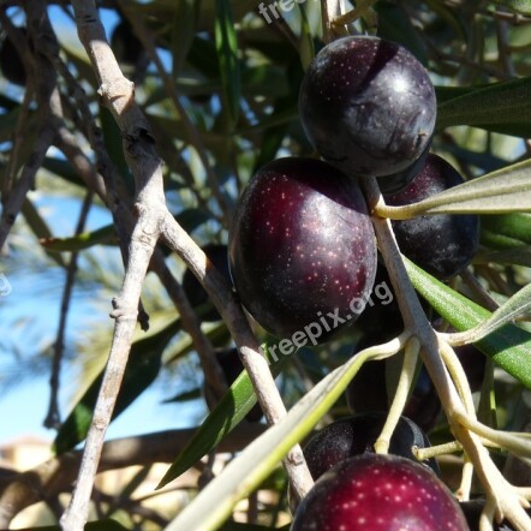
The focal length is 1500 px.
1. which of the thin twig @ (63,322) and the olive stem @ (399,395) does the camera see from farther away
the thin twig
